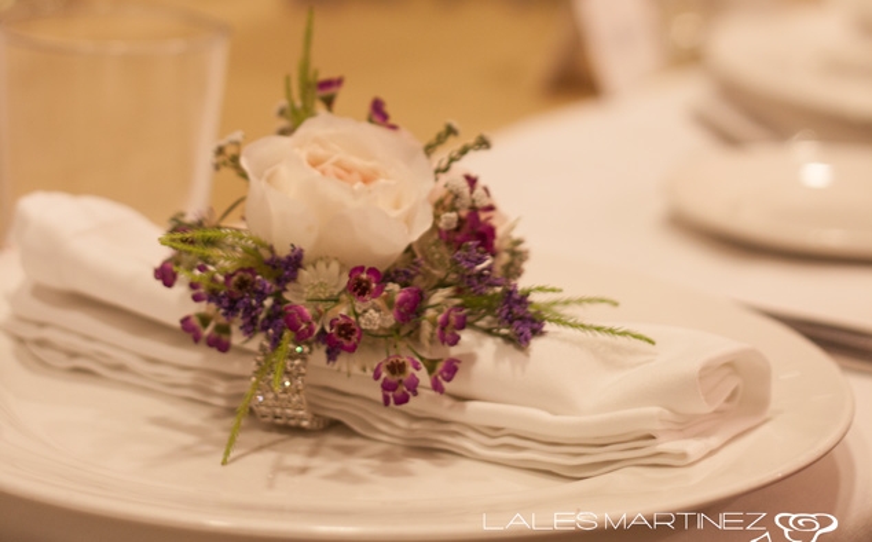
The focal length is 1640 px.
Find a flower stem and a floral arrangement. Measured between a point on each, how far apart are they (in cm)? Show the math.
Flower stem: pixel (244, 410), depth ≈ 51.9 cm
Floral arrangement: pixel (356, 251), depth ≈ 53.8 cm
Difference across the image ≈ 6.2 cm
Depth difference = 53.8 − 51.9 = 1.9 cm
Distance = √(difference across the image² + depth difference²) = √(6.2² + 1.9²) = 6.5 cm
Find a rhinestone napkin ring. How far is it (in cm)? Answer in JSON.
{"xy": [288, 394], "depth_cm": 54.2}
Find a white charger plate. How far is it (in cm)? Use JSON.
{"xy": [781, 197], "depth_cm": 87.5}
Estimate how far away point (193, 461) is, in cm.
52.6
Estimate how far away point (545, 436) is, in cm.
53.3
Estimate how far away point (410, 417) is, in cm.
55.2
